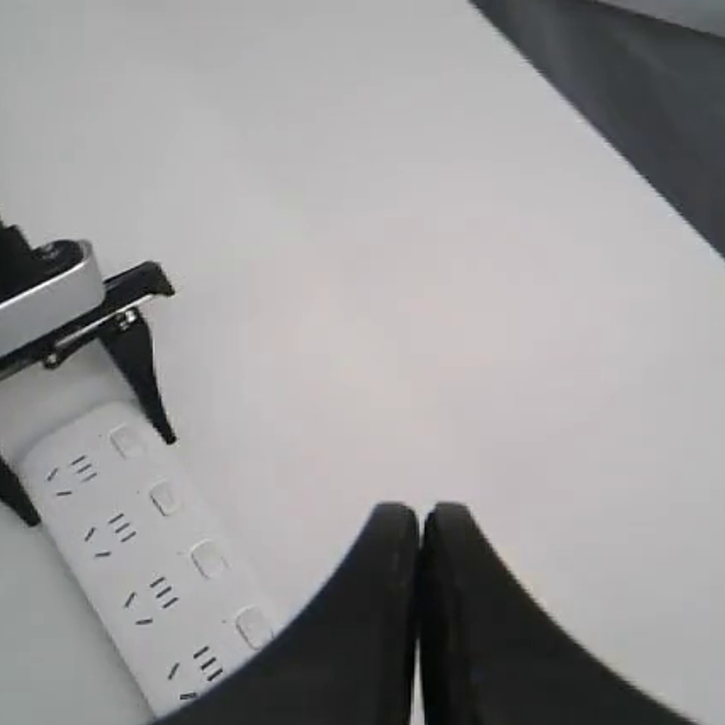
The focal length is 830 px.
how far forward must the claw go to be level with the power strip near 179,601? 24.1 cm
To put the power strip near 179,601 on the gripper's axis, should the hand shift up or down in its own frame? down
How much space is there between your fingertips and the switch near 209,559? 31.9 cm
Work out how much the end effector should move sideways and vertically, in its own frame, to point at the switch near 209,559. 9.8 cm left / 15.9 cm down
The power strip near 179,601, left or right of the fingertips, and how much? 10.9 cm left
